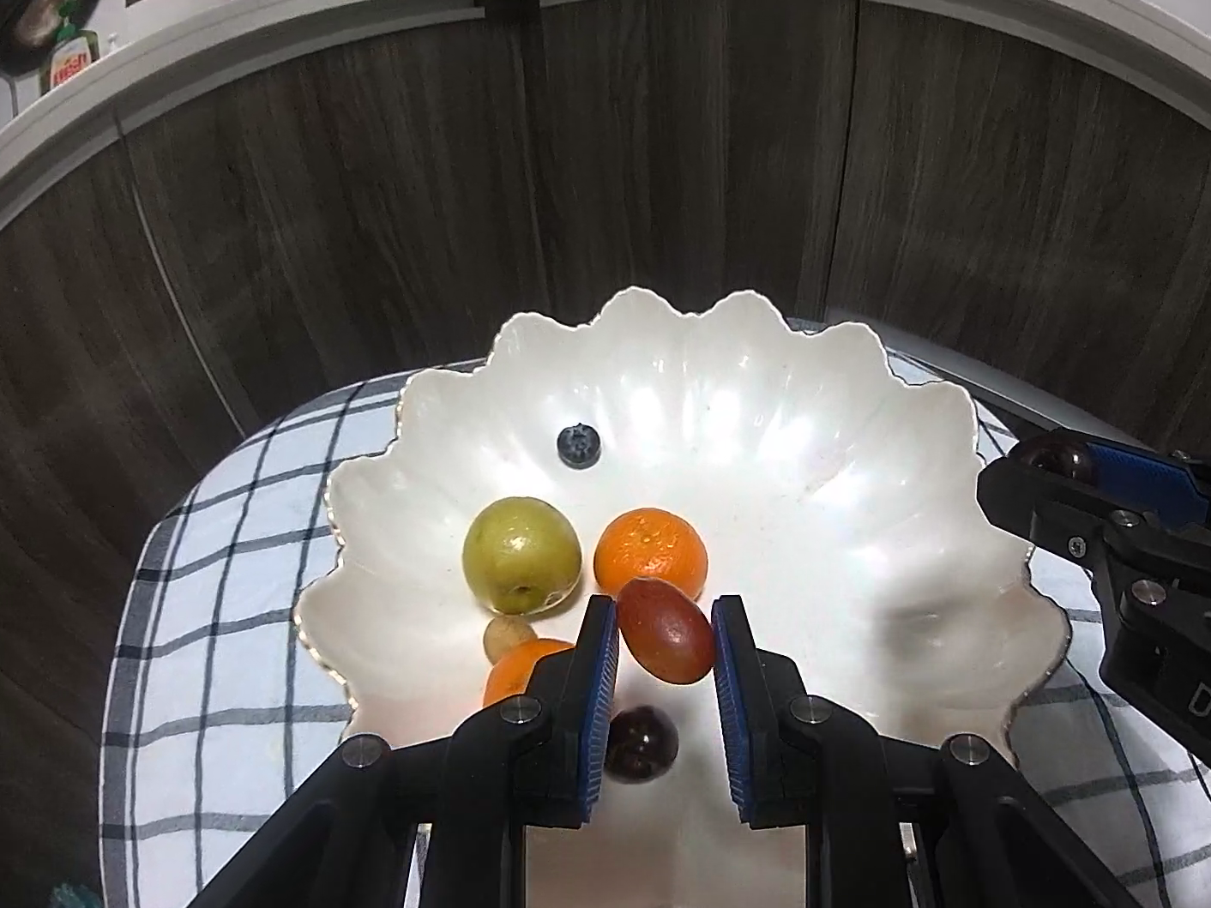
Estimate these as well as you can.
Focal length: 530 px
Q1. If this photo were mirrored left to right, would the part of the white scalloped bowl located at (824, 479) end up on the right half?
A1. no

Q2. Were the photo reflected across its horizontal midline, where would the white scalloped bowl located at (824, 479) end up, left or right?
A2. right

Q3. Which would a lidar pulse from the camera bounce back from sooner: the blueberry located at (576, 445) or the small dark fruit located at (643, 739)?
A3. the small dark fruit

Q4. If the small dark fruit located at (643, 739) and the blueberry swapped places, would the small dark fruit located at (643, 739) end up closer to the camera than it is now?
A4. no

